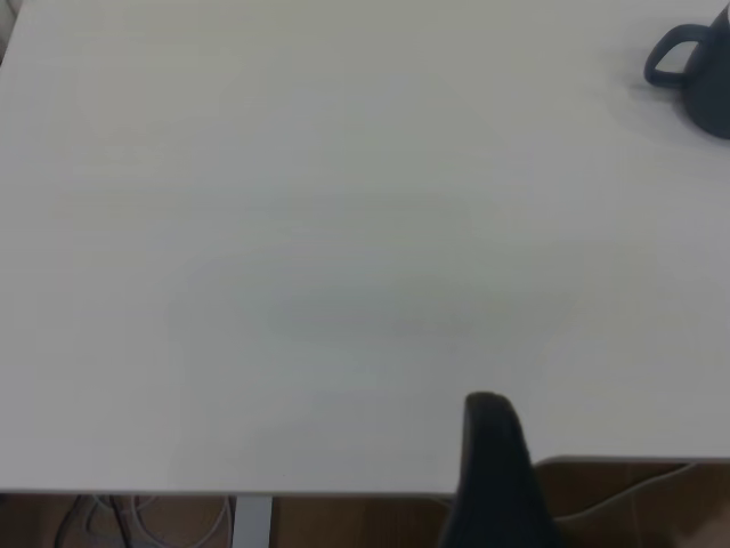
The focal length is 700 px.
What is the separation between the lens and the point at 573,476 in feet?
3.80

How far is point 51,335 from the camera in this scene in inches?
19.47

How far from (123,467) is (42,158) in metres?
0.26

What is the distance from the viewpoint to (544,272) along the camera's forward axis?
0.52 metres

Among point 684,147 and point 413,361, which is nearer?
point 413,361

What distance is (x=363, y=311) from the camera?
0.50 m

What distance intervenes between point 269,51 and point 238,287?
225mm

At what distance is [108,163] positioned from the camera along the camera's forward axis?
55.7cm

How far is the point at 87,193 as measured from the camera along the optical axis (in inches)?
21.46

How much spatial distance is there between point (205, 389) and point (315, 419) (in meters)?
0.08

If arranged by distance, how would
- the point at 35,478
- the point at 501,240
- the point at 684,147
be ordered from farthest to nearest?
1. the point at 684,147
2. the point at 501,240
3. the point at 35,478

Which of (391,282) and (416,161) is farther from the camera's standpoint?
(416,161)

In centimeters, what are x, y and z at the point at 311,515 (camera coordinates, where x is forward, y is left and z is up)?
(114.6, 9.9, -38.1)

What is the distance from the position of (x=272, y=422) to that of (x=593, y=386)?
8.62 inches

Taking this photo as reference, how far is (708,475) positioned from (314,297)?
36.71 inches

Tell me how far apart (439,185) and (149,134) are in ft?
0.78

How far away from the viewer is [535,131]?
0.57 metres

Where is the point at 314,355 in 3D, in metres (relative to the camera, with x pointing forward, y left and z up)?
(0.487, 0.041, -0.051)

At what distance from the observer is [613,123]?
572 mm

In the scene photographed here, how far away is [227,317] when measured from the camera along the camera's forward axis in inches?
19.66

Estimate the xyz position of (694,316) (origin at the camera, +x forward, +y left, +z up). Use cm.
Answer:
(50.0, -22.8, -2.4)

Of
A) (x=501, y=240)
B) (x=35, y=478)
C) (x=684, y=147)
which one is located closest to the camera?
(x=35, y=478)

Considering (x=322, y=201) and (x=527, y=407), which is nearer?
(x=527, y=407)
